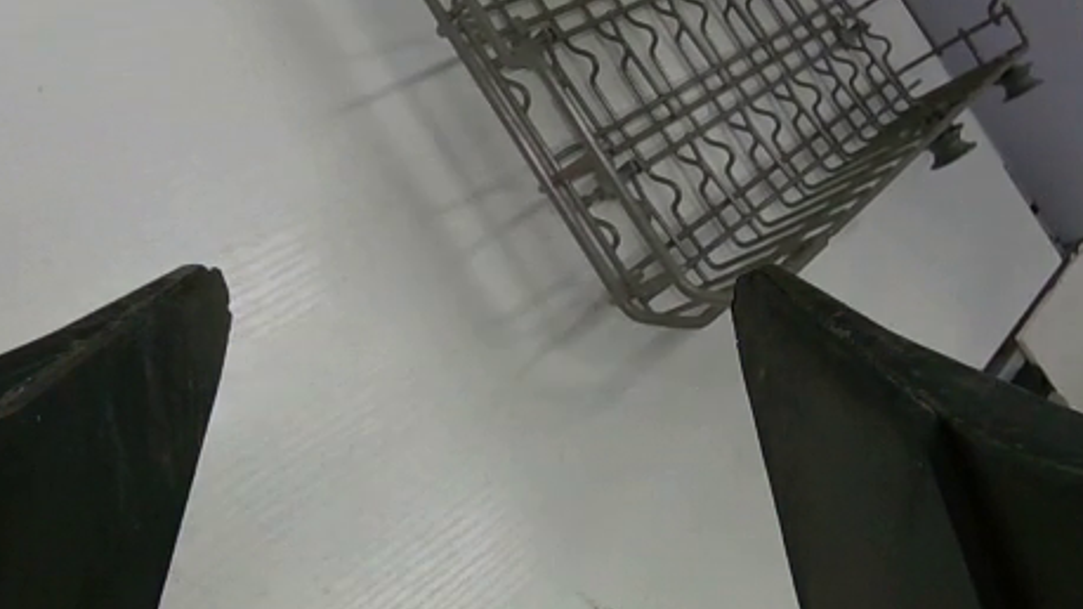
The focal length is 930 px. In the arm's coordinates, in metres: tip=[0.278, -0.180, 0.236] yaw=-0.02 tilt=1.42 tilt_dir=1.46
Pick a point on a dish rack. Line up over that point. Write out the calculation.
Dish rack: pixel (706, 112)
Spot straight below the gripper: (167, 493)
Offset right in the picture ≈ 0.272 m
Offset up in the picture ≈ 0.241 m
Picture right, in the arm's axes = (cos(yaw), sin(yaw)) = (cos(-0.02), sin(-0.02)) = (1.000, -0.020)
Picture up, in the arm's axes = (-sin(yaw), cos(yaw)) = (0.020, 1.000)
Move = offset right * picture right + offset up * picture up = 0.272 * (1.000, -0.020) + 0.241 * (0.020, 1.000) = (0.277, 0.236) m
Goal = tip + move = (0.278, -0.180) + (0.277, 0.236) = (0.555, 0.056) m
Length of the move = sqrt(0.277^2 + 0.236^2) = 0.364 m
Lined up before moving (within 0.02 m)? 0.364 >= 0.02, so no
